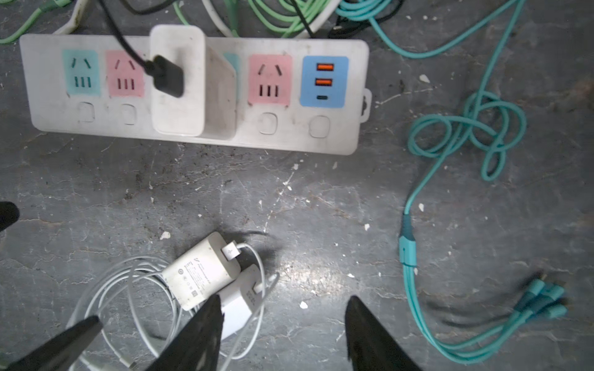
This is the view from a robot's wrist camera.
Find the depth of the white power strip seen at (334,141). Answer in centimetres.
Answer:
16.4
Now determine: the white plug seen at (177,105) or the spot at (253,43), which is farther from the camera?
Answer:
spot at (253,43)
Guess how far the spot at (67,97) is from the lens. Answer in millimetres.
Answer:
188
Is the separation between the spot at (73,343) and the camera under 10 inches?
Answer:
Yes.
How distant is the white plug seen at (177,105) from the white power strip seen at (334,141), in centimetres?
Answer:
11.1
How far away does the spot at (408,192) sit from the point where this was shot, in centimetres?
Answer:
18.9
